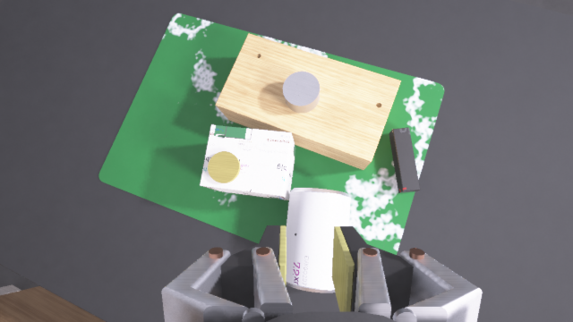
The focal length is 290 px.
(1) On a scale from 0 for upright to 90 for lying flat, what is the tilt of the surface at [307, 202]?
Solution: 69 deg.
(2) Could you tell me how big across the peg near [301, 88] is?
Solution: 4.4 cm.
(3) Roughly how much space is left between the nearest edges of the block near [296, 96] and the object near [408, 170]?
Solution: 1.5 cm.
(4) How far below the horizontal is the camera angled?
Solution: 77 deg.
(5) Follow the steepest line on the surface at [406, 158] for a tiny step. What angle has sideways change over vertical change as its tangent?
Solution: 90 deg.
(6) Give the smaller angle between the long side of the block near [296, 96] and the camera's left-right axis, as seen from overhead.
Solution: 22 deg.
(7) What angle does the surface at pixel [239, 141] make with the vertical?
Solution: 90 deg.
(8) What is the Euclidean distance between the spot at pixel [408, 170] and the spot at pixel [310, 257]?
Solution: 16.8 cm.
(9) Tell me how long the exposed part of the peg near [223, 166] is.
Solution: 0.6 cm.
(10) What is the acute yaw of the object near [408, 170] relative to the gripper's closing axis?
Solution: 85 deg.
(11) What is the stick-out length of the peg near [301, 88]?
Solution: 2.4 cm.
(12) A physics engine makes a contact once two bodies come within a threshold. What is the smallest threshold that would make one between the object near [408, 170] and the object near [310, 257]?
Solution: 6.9 cm.
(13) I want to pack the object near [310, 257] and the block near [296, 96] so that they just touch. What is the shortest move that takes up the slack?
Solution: 4.3 cm.
